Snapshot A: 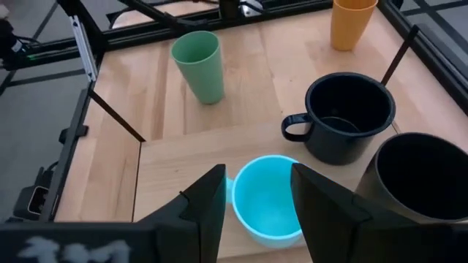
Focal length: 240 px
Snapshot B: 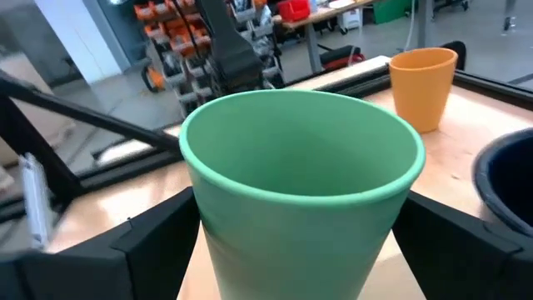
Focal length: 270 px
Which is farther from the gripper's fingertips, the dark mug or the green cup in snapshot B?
dark mug
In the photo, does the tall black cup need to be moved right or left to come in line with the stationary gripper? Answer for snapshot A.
left
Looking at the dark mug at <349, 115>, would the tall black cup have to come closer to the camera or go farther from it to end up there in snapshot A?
farther
